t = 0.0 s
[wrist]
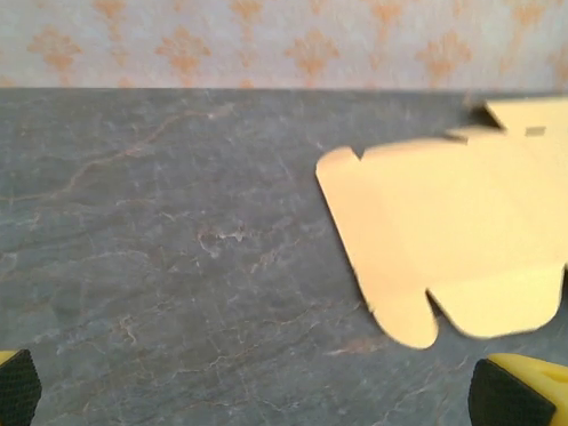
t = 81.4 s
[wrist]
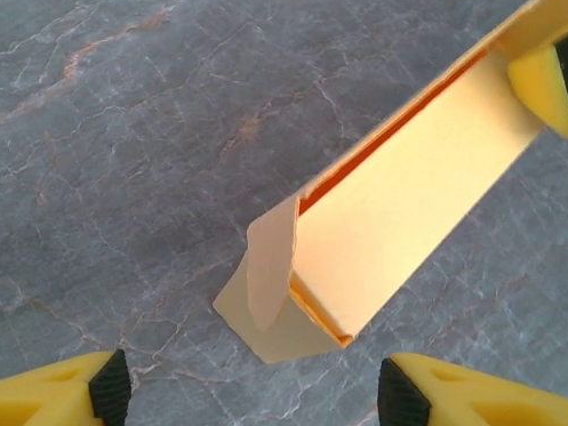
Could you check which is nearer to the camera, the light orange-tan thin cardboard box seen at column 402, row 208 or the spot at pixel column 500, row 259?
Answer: The light orange-tan thin cardboard box seen at column 402, row 208
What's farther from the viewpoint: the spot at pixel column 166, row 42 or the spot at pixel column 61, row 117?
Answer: The spot at pixel column 166, row 42
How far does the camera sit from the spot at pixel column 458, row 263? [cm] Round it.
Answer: 28 cm
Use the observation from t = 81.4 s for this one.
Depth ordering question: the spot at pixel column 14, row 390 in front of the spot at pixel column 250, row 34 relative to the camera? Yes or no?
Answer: Yes
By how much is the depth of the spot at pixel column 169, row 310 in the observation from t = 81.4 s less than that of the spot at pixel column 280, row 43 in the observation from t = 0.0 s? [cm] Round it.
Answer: 26 cm
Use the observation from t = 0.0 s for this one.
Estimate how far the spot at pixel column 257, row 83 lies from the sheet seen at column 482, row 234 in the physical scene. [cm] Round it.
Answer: 29 cm
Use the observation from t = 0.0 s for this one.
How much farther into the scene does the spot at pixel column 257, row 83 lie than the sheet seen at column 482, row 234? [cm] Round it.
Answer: 17 cm
